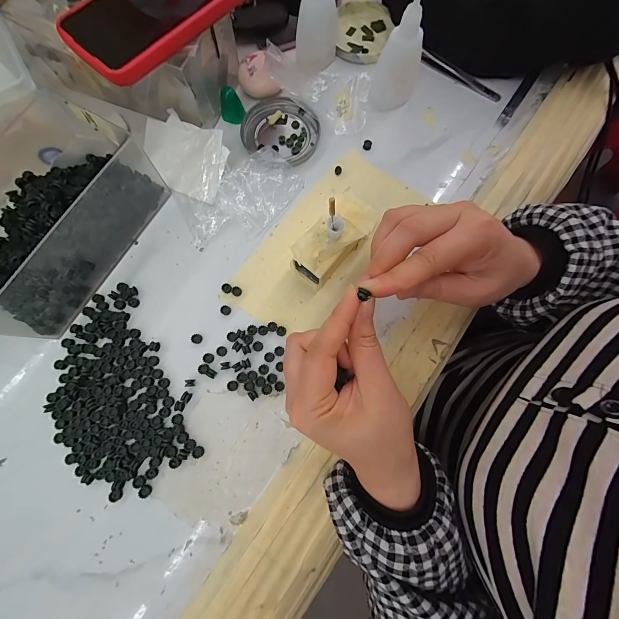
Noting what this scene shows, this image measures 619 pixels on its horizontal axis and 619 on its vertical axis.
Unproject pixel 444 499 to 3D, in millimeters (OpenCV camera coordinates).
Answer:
(92, 129, 199)

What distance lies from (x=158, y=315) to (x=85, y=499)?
6.06 inches

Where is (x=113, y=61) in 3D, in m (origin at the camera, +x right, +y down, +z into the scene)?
(-0.291, -0.368, 0.433)

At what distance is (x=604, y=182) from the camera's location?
1124mm

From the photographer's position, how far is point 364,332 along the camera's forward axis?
0.179 meters

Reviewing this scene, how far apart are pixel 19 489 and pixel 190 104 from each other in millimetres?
357

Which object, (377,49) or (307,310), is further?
(377,49)

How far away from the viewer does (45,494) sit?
23.0 cm

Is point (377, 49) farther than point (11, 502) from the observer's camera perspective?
Yes

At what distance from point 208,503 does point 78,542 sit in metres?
0.102

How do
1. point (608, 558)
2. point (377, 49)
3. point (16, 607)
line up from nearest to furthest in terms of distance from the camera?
point (608, 558) < point (16, 607) < point (377, 49)

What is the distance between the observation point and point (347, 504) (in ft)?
0.658

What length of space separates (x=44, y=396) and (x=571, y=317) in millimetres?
437

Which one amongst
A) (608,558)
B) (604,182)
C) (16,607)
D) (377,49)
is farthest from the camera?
(604,182)

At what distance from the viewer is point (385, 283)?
0.176m

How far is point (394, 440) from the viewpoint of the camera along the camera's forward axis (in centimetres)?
17.5

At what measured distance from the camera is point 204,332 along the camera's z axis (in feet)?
0.857

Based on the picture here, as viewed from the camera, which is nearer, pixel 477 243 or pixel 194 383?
pixel 477 243

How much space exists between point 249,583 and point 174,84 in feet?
1.337

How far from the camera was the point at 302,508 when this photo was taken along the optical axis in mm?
225

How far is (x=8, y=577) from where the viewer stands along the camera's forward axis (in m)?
0.222

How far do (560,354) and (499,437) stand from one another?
0.077 m

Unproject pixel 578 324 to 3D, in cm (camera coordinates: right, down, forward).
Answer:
(20.3, 1.1, 22.0)
